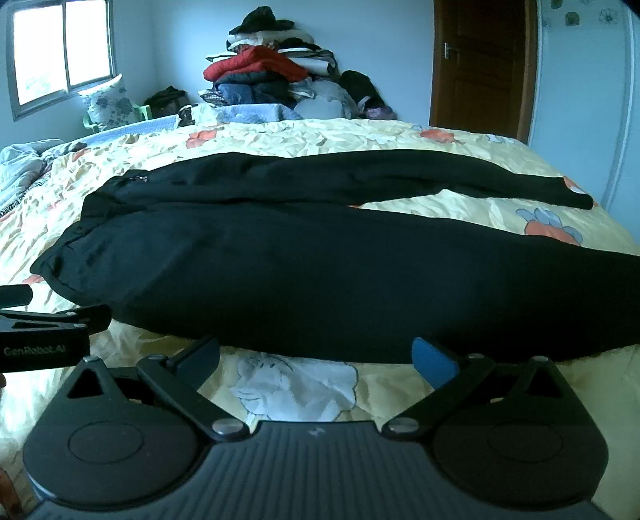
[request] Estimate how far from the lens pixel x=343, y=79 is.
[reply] About 207.9 cm from the camera.
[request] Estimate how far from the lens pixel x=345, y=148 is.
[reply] About 50.5 cm from the camera.
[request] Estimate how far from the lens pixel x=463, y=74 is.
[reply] About 186.0 cm from the camera.
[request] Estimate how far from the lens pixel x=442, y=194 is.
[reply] About 34.0 cm from the camera.
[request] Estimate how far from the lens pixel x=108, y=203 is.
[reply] About 35.1 cm from the camera.
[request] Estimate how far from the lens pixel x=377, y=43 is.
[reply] About 193.2 cm from the camera.
